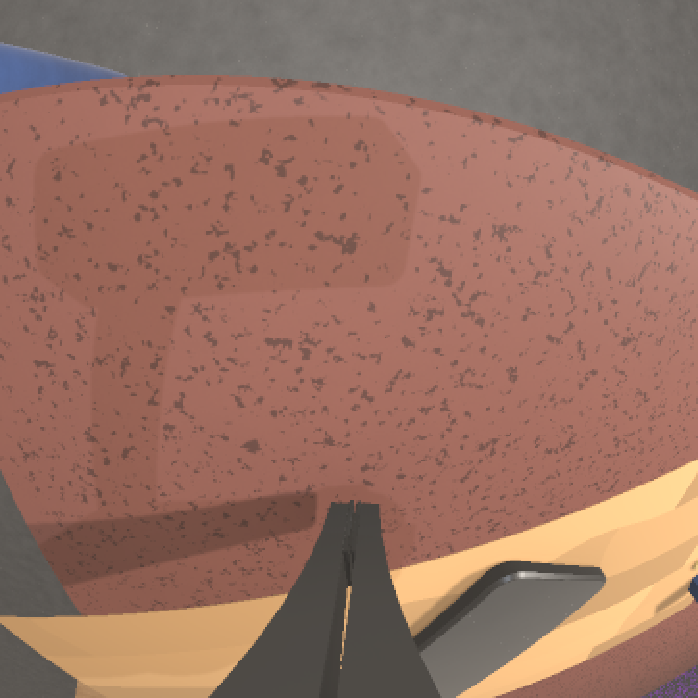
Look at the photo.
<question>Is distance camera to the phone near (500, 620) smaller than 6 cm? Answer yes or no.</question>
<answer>No.</answer>
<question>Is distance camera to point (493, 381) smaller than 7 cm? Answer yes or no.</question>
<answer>No.</answer>
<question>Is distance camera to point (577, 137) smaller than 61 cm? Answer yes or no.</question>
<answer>No.</answer>
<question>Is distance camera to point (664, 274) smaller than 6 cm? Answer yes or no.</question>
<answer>No.</answer>
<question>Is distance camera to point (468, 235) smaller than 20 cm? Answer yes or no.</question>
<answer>Yes.</answer>
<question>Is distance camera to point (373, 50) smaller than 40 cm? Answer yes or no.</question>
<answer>No.</answer>
